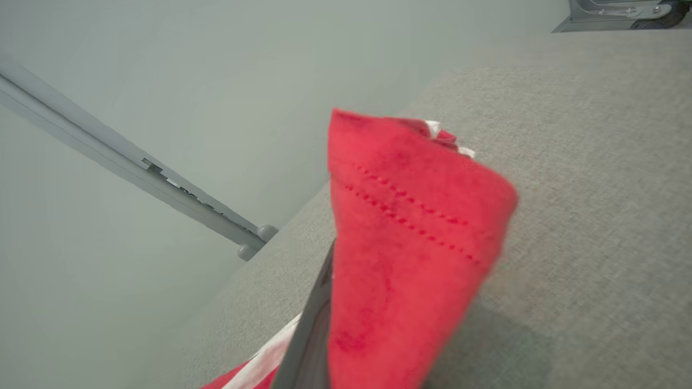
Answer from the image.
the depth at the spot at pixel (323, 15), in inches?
20.2 inches.

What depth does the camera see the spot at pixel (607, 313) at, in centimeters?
10.3 centimeters.

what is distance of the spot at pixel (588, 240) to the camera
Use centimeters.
12.4 centimeters.

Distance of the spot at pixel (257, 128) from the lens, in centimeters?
55.3 centimeters.

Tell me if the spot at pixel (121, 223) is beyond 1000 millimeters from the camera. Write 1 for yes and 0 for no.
0

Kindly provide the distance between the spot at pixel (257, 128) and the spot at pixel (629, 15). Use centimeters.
85.8 centimeters.

